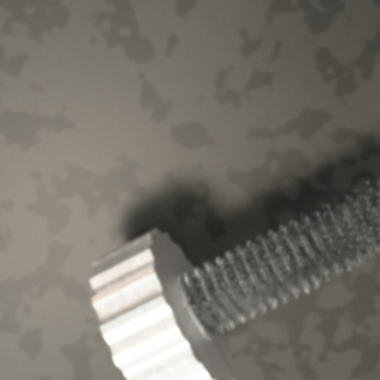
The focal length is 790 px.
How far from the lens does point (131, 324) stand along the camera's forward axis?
0.192 m

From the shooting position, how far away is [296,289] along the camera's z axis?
0.206 m

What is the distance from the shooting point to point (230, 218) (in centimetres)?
23.0

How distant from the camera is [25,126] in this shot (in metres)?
0.226

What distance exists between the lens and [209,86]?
220 millimetres

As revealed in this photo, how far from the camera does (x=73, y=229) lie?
0.234 meters
